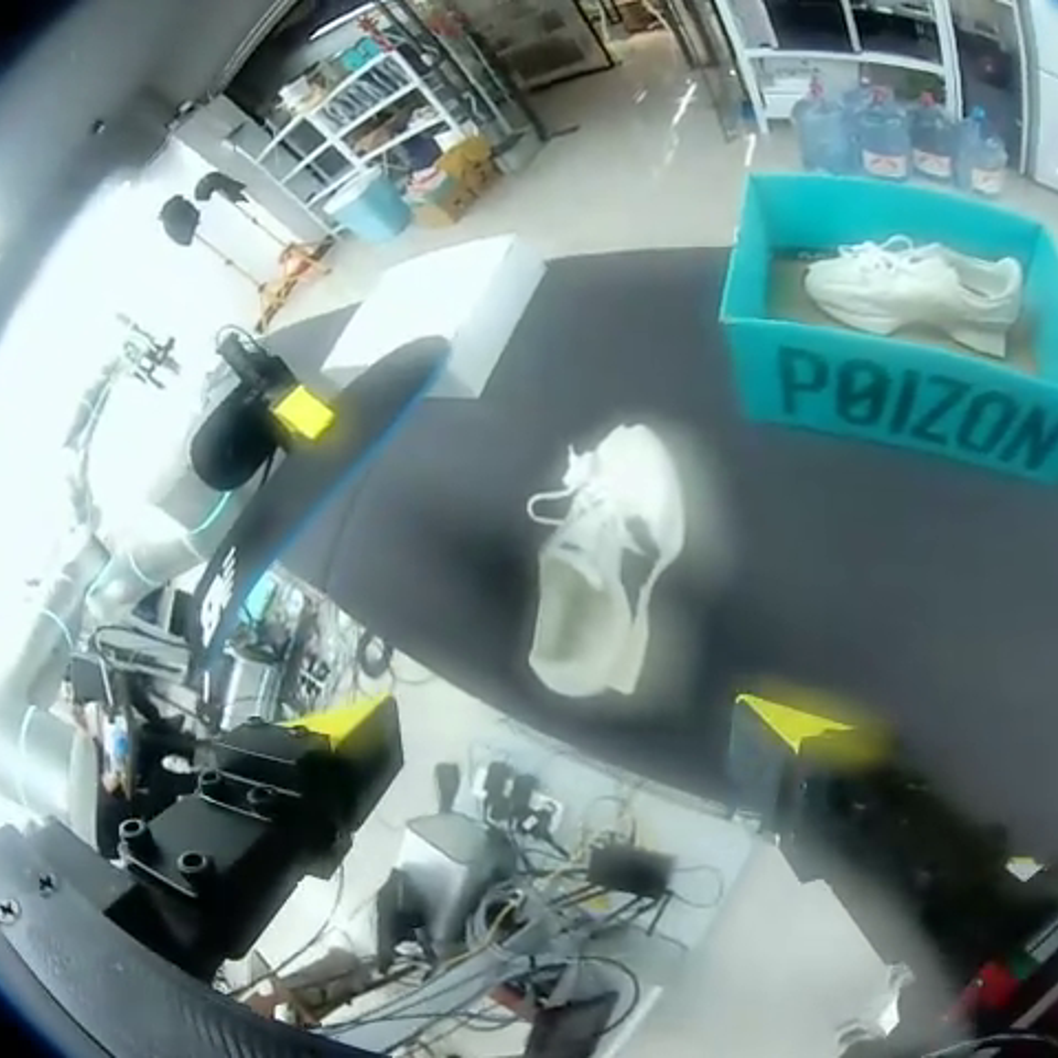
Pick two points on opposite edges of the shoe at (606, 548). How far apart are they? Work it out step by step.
Actual size ≈ 25.4 cm
Edges: (605, 439), (608, 689)
Size in pixels = √((608 - 605)² + (689 - 439)²) = 250 px
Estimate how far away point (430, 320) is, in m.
0.66
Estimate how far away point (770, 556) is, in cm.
43.3
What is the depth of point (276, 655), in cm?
175.9
